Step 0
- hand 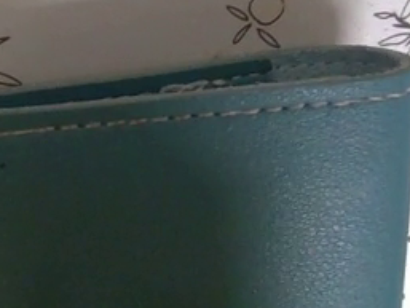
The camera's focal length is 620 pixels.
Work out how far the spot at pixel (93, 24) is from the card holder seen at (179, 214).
1.3 inches.
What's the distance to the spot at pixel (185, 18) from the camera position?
3.9 inches.
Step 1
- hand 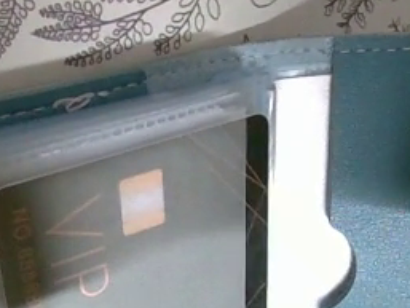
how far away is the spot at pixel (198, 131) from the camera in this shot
4.5 inches.
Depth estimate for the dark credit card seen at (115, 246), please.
4.3 inches.
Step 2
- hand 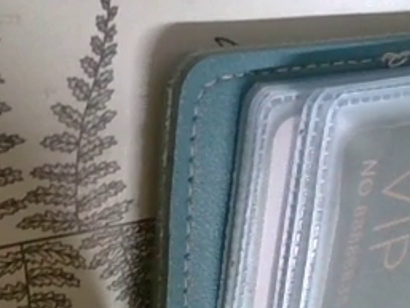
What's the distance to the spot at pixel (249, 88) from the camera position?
3.3 inches.
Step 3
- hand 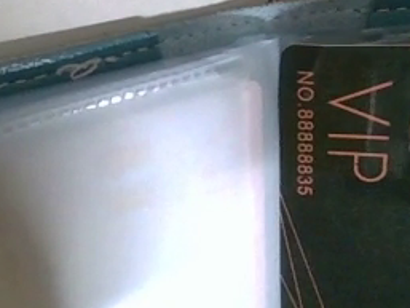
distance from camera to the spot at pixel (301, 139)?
4.6 inches.
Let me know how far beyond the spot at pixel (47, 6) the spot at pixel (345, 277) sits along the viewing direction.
1.2 inches.
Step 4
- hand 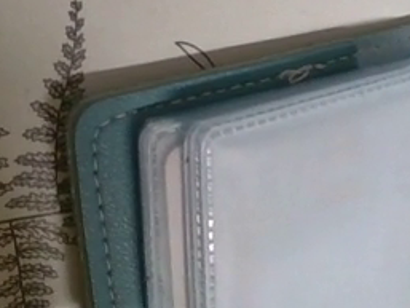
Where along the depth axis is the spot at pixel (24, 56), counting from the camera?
3.4 inches.
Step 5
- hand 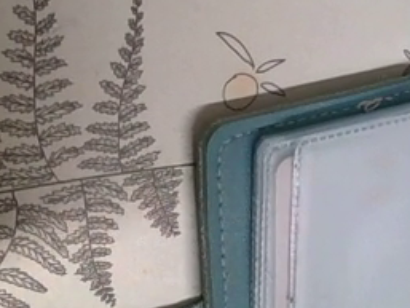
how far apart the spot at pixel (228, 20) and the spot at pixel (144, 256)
2.0 inches.
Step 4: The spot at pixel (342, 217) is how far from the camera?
4.8 inches.
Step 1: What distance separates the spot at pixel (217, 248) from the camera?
4.9 inches.
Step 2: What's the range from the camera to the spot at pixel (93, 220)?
3.4 inches.
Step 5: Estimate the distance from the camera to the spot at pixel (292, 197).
5.3 inches.
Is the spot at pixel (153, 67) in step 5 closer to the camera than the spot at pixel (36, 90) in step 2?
No.
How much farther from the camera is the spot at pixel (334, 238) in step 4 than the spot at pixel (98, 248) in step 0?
1.4 inches.
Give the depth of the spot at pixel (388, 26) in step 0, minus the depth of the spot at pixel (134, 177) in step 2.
0.9 inches.
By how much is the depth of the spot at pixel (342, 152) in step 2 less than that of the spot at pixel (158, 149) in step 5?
1.2 inches.
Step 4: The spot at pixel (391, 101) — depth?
4.7 inches.
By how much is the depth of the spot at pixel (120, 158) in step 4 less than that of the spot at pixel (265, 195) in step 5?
1.3 inches.
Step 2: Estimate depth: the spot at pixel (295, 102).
3.4 inches.
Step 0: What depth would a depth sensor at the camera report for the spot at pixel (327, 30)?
4.2 inches.
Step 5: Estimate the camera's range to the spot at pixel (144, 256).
5.1 inches.
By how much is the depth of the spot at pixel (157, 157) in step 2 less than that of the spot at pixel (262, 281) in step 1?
1.9 inches.
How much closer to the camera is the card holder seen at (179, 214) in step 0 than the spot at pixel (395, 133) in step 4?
1.5 inches.
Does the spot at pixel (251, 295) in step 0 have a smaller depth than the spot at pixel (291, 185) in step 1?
Yes.
